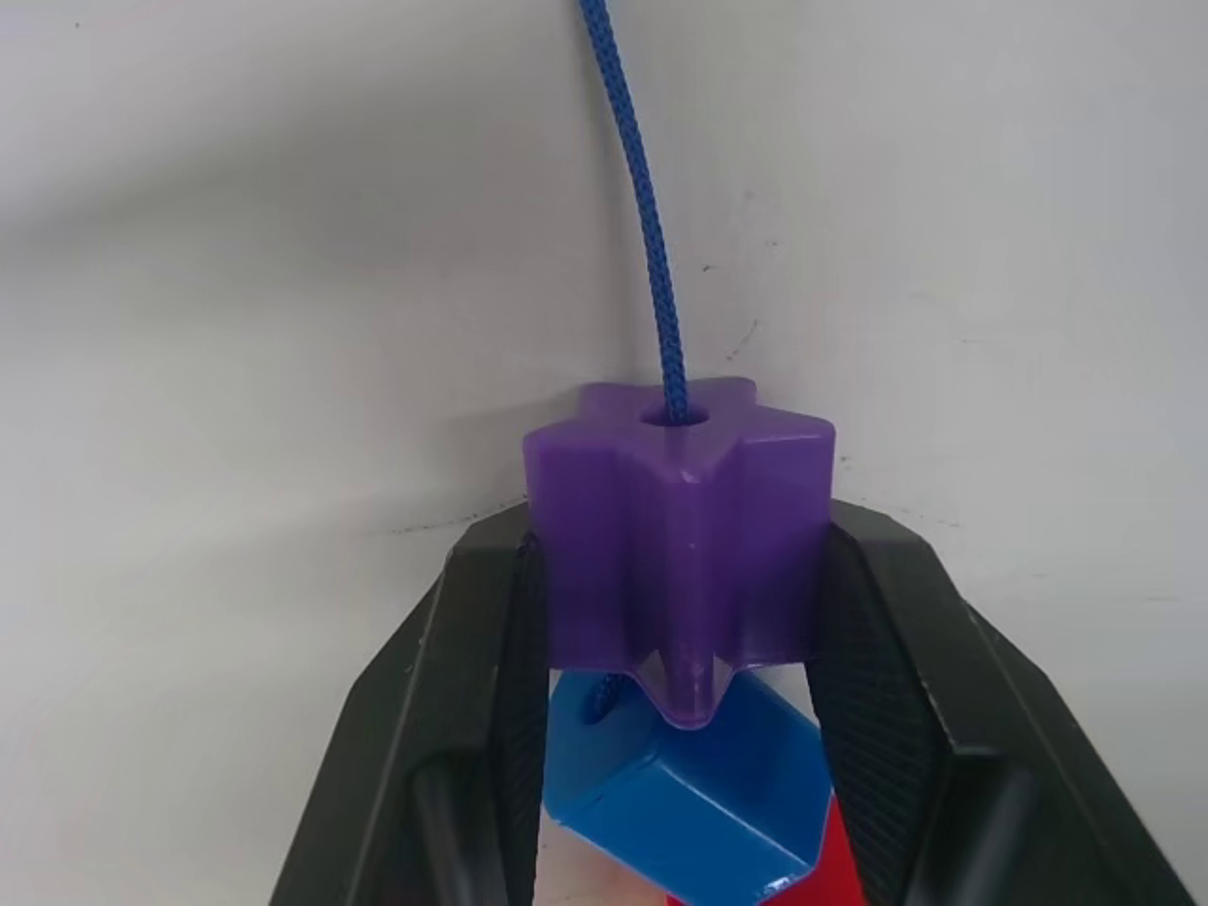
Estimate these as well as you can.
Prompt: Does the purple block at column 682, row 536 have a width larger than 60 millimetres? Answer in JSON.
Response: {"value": false}

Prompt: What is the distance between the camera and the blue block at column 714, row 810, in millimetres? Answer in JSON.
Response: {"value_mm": 90}

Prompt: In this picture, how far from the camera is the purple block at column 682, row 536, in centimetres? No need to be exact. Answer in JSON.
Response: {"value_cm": 7}

